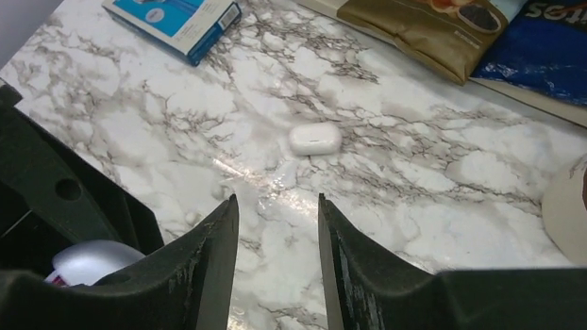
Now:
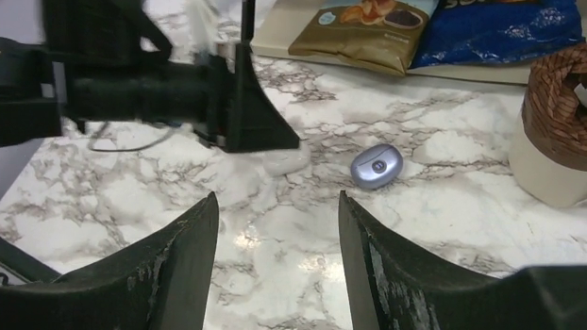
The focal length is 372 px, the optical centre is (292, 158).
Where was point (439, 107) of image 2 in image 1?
[484, 124]
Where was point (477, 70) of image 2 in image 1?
[538, 97]
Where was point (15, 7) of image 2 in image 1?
out of view
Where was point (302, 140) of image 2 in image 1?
[333, 120]
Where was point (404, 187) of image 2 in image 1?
[430, 201]
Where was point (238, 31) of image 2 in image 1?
out of view
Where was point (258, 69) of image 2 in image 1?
[295, 21]
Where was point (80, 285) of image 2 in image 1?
on the gripper
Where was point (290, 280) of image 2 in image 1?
[297, 269]
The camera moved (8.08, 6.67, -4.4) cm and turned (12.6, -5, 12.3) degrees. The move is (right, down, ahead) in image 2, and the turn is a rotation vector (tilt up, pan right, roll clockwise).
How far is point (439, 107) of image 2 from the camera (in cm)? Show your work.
In image 1: (484, 124)
Lens distortion: small
Corrected for the turn = (484, 124) rotated by (-12.6, 5, -12.3) degrees = (522, 160)
Disparity in x = 522 - 439 = 83 px
Pixels from centre = 522 - 292 = 230 px
Depth = (focal length · move right - pixels from centre · move ahead) / disparity = (372 · 8.08 - 230 · (-4.4)) / 83 = (3005.76 - (-1012)) / 83 = 4017.76 / 83 = 48.4 cm
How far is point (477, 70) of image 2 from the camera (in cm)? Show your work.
In image 1: (538, 97)
Lens distortion: small
Corrected for the turn = (538, 97) rotated by (-12.6, 5, -12.3) degrees = (569, 121)
Disparity in x = 569 - 477 = 92 px
Pixels from centre = 569 - 292 = 277 px
Depth = (focal length · move right - pixels from centre · move ahead) / disparity = (372 · 8.08 - 277 · (-4.4)) / 92 = (3005.76 - (-1218.8)) / 92 = 4224.56 / 92 = 45.9 cm
